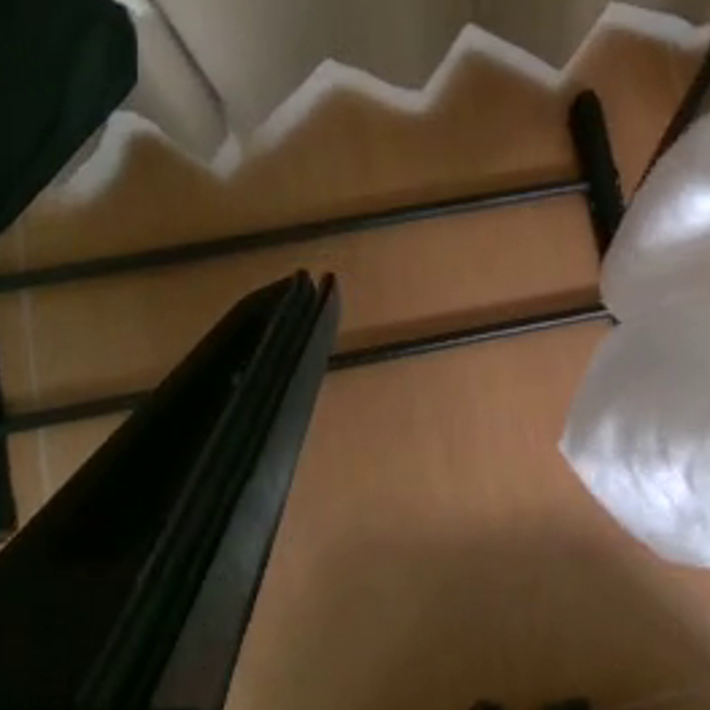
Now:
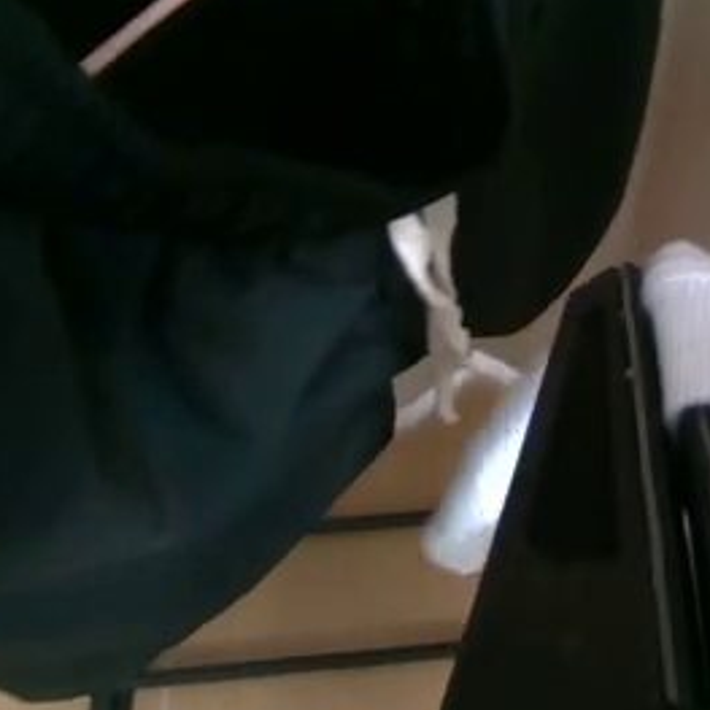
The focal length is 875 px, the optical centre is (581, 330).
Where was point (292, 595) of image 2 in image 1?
[159, 328]
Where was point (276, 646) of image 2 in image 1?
[151, 380]
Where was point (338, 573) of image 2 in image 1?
[205, 301]
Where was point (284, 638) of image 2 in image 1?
[158, 371]
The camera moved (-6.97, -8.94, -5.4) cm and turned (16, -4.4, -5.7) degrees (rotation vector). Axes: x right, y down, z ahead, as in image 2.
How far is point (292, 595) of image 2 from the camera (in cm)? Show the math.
Same point in image 1: (159, 328)
Lens distortion: small
With the camera's turn undone = (159, 328) rotated by (-16, 4.4, 5.7) degrees = (217, 535)
Disparity in x = 217 − 292 = -75 px
Pixels from centre = 217 − 581 = -364 px
Depth = (focal length × move right − pixels from centre × move ahead) / disparity = (875 × (-6.97) − (-364) × (-5.4)) / (-75) = (-6098.75 − 1965.6) / (-75) = -8064.35 / (-75) = 107.5 cm
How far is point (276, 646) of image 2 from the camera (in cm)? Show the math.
Same point in image 1: (151, 380)
Lens distortion: small
With the camera's turn undone = (151, 380) rotated by (-16, 4.4, 5.7) degrees = (198, 588)
Disparity in x = 198 − 276 = -78 px
Pixels from centre = 198 − 581 = -383 px
Depth = (focal length × move right − pixels from centre × move ahead) / disparity = (875 × (-6.97) − (-383) × (-5.4)) / (-78) = (-6098.75 − 2068.2) / (-78) = -8166.95 / (-78) = 104.7 cm
